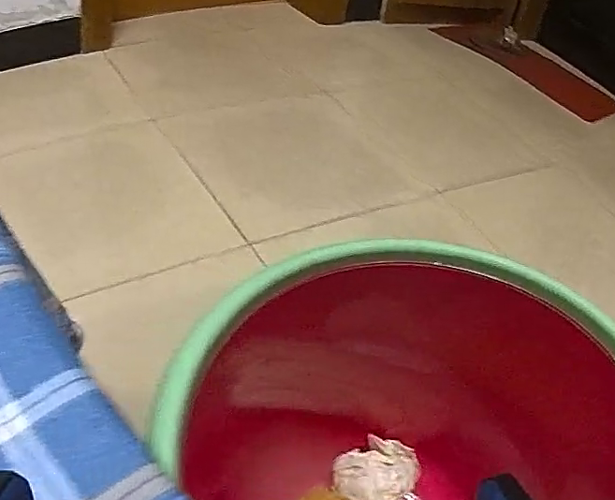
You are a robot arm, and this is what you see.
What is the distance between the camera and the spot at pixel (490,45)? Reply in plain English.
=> Approximately 2.23 metres.
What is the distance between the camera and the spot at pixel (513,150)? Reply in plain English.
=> Approximately 1.58 metres.
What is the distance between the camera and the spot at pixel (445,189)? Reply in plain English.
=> Approximately 1.35 metres.
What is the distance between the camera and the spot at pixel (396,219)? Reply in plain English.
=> Approximately 1.23 metres.
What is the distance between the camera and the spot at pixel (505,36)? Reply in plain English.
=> Approximately 2.18 metres.
